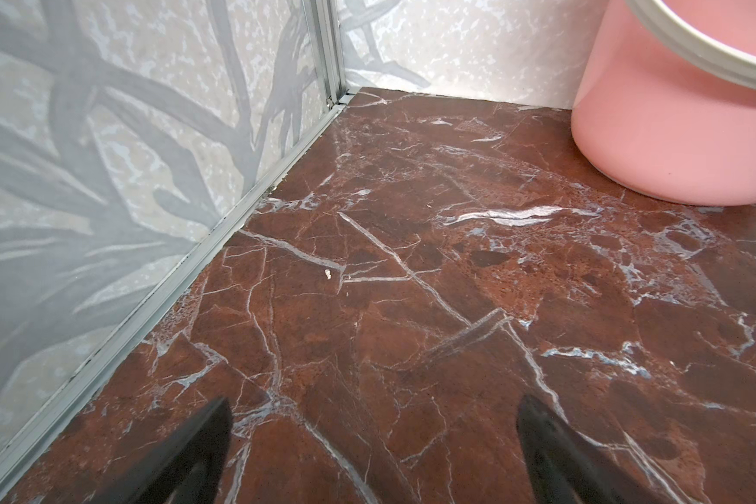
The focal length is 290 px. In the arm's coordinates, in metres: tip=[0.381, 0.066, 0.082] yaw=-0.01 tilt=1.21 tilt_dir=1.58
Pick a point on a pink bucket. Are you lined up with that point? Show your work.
Pink bucket: at (681, 130)
Going straight down, the gripper lands at: (381, 456)
Error right in the picture ~ 0.209 m
Error up in the picture ~ 0.160 m
Picture right, in the arm's axes = (cos(yaw), sin(yaw)) = (cos(-0.01), sin(-0.01)) = (1.000, -0.010)
Picture up, in the arm's axes = (-sin(yaw), cos(yaw)) = (0.010, 1.000)
Move = error right * picture right + error up * picture up = 0.209 * (1.000, -0.010) + 0.160 * (0.010, 1.000) = (0.211, 0.158) m
Target = tip + move = (0.381, 0.066) + (0.211, 0.158) = (0.592, 0.224) m
Distance to move = sqrt(0.211**2 + 0.158**2) = 0.264 m
Lined up (within 0.02 m)? 0.264 >= 0.02, so no
